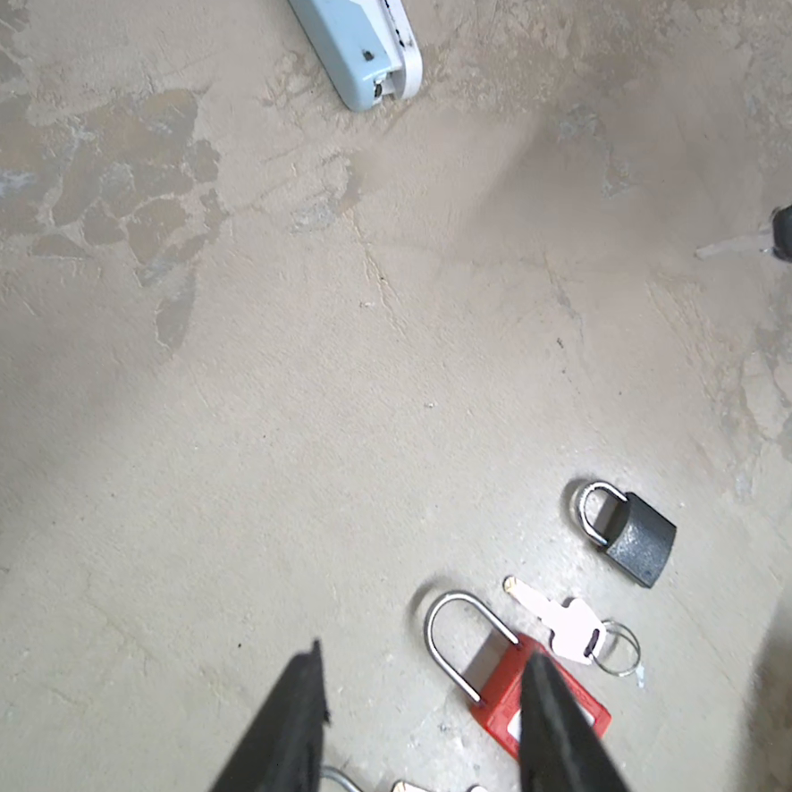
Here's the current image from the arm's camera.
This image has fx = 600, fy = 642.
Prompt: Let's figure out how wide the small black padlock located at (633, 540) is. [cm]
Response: I'd estimate 3.0 centimetres.

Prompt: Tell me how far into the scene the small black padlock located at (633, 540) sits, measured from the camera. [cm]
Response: Somewhere near 28.3 centimetres.

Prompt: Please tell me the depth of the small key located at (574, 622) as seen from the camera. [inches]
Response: About 10.9 inches.

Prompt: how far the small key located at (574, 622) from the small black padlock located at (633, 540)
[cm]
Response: About 4.5 centimetres, straight-line.

